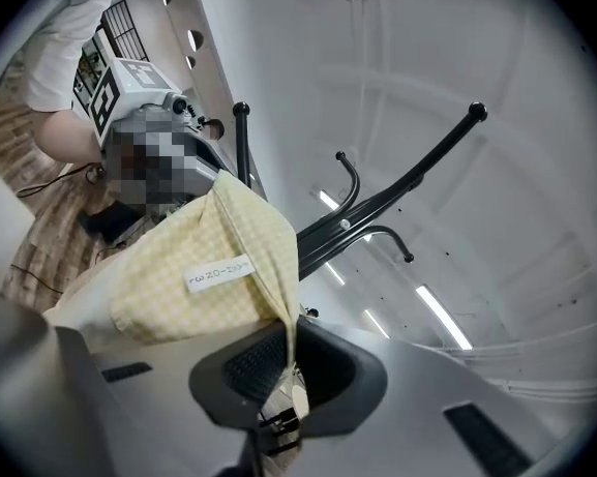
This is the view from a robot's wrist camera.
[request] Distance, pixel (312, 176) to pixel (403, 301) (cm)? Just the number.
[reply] 384
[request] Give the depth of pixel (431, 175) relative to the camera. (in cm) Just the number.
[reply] 169
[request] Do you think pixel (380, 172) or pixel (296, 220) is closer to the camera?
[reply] pixel (380, 172)
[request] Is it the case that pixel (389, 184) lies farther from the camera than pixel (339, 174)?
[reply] no
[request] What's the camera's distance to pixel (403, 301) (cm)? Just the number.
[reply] 316
